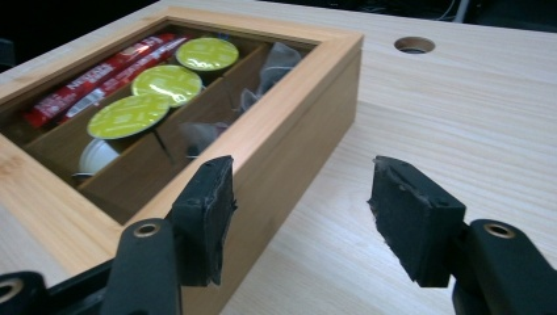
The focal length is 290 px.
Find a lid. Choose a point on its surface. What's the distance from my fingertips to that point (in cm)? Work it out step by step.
Where the fingertips would meet: at (300, 179), depth ≈ 11.2 cm
Lid: at (208, 54), depth ≈ 25.0 cm
Forward = object depth − fingertip depth = 25.0 − 11.2 = 13.8 cm
Right of the fingertips ≈ -7.0 cm
Down from the fingertips ≈ -10.0 cm
Straight-line distance = √(forward² + right² + down²) = √(13.8² + (-7.0)² + (-10.0)²) = 18.4 cm
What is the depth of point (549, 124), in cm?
25.0
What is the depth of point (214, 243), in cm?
7.9
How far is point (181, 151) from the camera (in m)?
0.206
